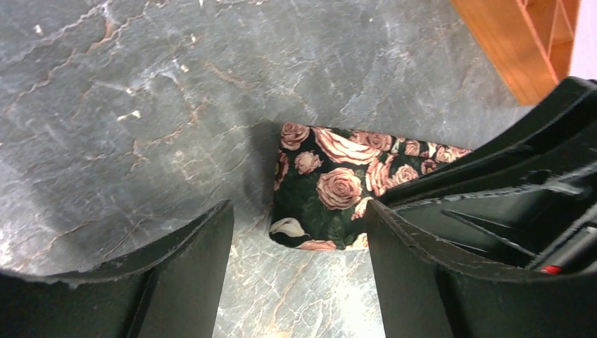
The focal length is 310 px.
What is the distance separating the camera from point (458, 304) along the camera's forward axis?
62mm

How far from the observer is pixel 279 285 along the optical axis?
18.4cm

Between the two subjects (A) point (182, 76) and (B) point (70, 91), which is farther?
(A) point (182, 76)

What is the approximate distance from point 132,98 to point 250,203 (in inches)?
3.05

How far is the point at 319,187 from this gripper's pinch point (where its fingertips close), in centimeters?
1.4

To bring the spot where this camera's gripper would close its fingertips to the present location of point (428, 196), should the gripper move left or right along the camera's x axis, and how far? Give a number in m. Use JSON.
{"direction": "right", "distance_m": 0.070}

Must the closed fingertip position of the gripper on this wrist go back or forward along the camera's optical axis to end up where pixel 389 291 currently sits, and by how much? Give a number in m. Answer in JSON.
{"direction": "back", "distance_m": 0.040}

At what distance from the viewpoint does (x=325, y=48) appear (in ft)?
0.651

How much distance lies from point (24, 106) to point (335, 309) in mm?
203

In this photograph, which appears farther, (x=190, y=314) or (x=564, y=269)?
(x=564, y=269)

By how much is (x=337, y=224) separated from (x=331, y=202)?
0.038 ft

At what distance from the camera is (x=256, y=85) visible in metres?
0.169

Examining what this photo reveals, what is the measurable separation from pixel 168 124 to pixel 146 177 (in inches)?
1.03

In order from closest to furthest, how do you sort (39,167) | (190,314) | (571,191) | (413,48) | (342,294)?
1. (190,314)
2. (39,167)
3. (571,191)
4. (342,294)
5. (413,48)

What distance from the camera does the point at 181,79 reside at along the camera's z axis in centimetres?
14.5

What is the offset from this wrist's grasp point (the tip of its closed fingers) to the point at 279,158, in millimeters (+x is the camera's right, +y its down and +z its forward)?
(-11, -25, 14)

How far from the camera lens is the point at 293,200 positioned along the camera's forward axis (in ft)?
0.500

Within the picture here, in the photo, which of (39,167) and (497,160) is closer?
(39,167)

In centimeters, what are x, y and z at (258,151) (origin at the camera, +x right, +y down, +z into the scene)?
(-2.5, -1.1, 17.2)

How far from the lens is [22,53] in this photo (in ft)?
0.363

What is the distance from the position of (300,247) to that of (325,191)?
3.1cm

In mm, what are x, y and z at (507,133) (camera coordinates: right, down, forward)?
(113, -20, 167)

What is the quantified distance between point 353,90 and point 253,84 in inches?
3.17

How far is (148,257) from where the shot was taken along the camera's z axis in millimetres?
81

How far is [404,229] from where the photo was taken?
104mm

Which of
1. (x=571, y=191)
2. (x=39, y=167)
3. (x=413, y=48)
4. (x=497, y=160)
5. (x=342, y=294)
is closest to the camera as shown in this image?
(x=39, y=167)

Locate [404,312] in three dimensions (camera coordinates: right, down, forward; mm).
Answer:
(31, 44, 94)
